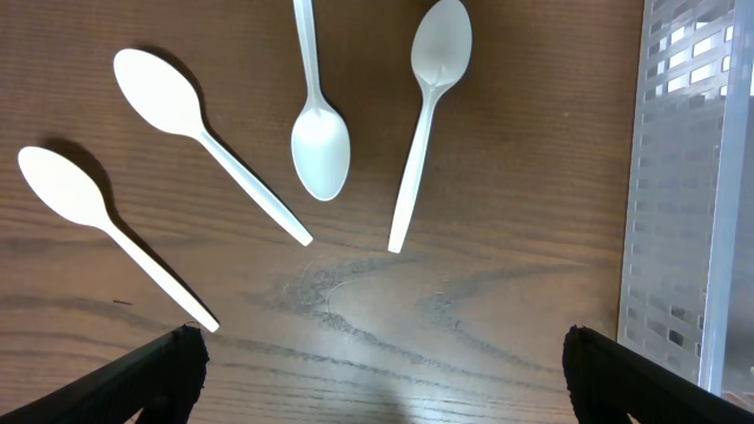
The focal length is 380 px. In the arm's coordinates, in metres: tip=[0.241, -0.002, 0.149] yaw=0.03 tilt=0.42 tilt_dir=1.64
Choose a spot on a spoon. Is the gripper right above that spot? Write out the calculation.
Spoon: pixel (158, 90)
Spot straight below the gripper: (383, 255)
Gap right in the image ≈ -0.146 m
Gap up in the image ≈ 0.106 m
Image right, in the arm's axes = (cos(yaw), sin(yaw)) = (cos(0.03), sin(0.03)) = (1.000, 0.030)
Image up, in the arm's axes = (-sin(yaw), cos(yaw)) = (-0.030, 1.000)
Move = gap right × image right + gap up × image up = -0.146 × (1.000, 0.030) + 0.106 × (-0.030, 1.000) = (-0.149, 0.102) m
New position = tip + move = (0.241, -0.002) + (-0.149, 0.102) = (0.092, 0.100) m
Length of the move = √((-0.149)² + 0.102²) = 0.181 m
Lined up (within 0.02 m)? 0.181 ≥ 0.02, so no
